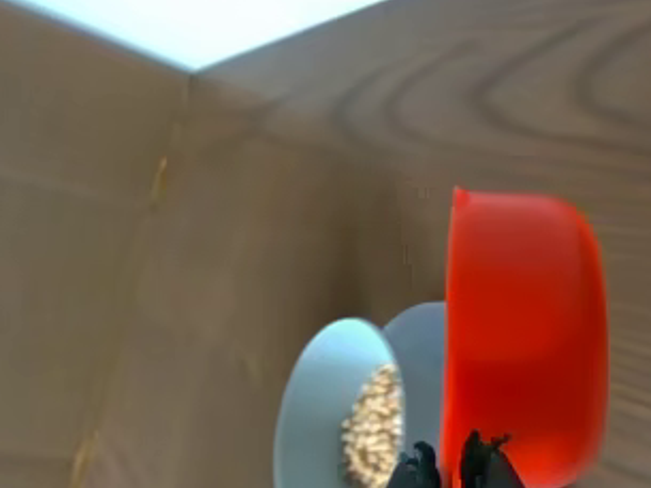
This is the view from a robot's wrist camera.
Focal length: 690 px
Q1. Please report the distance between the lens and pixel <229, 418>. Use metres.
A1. 0.676 meters

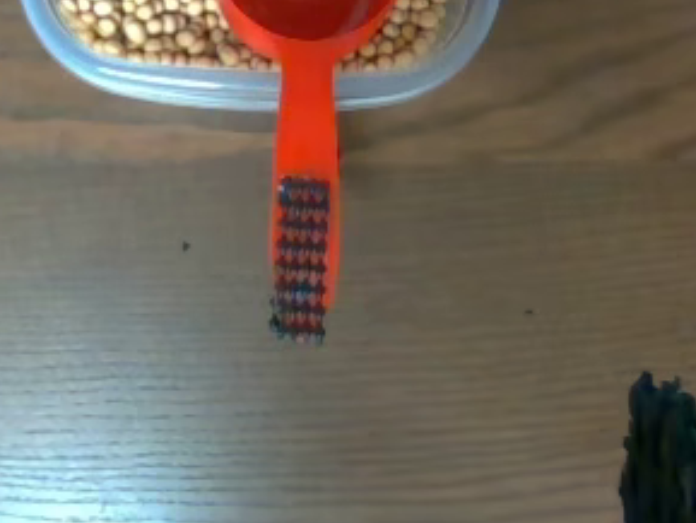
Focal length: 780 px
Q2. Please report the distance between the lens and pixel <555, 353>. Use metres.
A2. 0.348 meters

